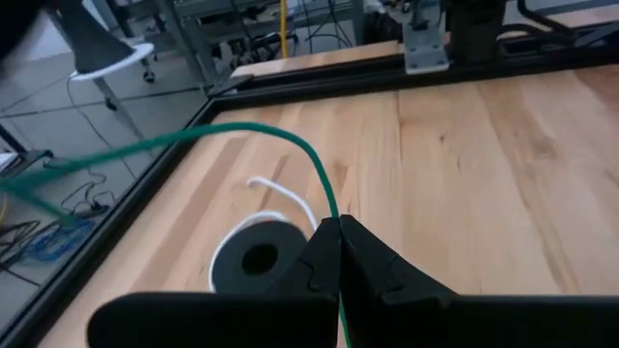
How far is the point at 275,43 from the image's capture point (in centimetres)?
280.9

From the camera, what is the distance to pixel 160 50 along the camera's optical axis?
293.7cm

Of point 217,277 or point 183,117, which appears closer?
point 217,277

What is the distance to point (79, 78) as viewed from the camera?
4.580 feet

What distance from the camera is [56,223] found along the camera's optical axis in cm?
168.9

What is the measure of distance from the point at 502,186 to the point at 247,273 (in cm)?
20.9

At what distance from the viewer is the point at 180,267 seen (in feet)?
0.87

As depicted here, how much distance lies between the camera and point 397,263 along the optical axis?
0.07 metres

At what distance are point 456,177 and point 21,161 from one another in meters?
2.74

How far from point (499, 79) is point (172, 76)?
3410 mm

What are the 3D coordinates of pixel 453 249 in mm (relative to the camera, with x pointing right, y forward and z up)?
(101, 218, -53)

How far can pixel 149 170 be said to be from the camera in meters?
0.37

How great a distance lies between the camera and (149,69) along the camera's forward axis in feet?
11.15

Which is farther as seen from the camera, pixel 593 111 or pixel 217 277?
pixel 593 111

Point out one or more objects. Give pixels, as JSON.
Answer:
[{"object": "green cord", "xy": [241, 125]}]

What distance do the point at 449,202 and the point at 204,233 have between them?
0.22 m

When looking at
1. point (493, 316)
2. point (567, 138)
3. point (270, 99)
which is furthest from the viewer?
point (270, 99)

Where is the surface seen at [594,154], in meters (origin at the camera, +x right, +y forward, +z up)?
(0.232, 0.252, 0.016)
